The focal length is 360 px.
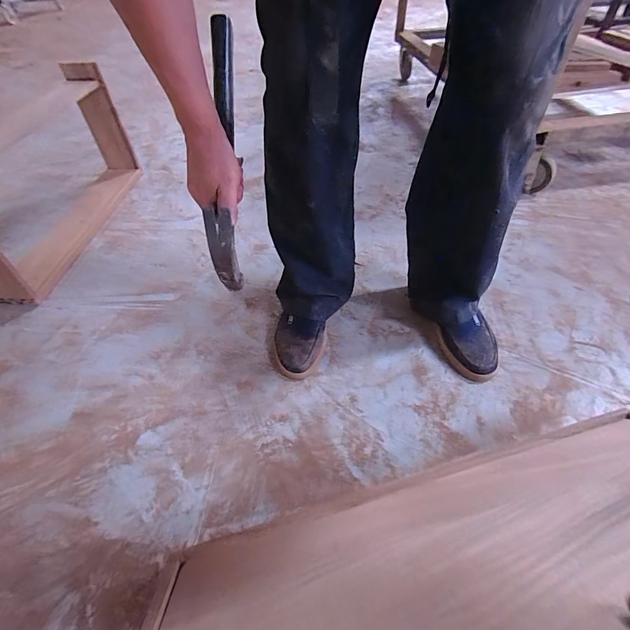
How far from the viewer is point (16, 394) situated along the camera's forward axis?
686 mm

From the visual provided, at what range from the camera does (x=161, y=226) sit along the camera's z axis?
100.8 cm

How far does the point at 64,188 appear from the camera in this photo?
4.146 feet

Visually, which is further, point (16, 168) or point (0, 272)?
point (16, 168)

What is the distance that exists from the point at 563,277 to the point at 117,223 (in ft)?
3.811

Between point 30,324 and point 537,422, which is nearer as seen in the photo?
point 537,422

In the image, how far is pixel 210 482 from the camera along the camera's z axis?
0.556 m

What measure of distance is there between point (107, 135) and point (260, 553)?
4.222ft

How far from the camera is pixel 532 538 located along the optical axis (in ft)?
1.062

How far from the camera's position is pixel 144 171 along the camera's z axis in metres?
1.246

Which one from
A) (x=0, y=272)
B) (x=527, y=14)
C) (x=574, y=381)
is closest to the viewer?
(x=527, y=14)

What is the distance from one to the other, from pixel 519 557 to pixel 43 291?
100.9cm

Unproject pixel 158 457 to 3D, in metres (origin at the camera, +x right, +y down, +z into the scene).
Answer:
(-0.253, 0.231, 0.585)

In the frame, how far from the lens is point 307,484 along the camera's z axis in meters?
0.551

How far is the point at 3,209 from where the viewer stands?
1202 millimetres

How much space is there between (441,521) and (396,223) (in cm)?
76.3

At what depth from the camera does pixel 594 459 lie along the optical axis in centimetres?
42.3

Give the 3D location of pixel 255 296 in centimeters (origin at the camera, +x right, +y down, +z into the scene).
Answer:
(-13.5, -4.1, 81.8)

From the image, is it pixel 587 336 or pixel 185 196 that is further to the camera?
pixel 185 196

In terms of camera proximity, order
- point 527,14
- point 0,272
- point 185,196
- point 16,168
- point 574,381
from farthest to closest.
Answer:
point 16,168
point 185,196
point 0,272
point 574,381
point 527,14

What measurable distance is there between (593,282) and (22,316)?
1.271 meters

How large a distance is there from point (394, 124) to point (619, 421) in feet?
4.134

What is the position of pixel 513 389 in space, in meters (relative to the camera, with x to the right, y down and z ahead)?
(0.352, 0.132, 0.632)
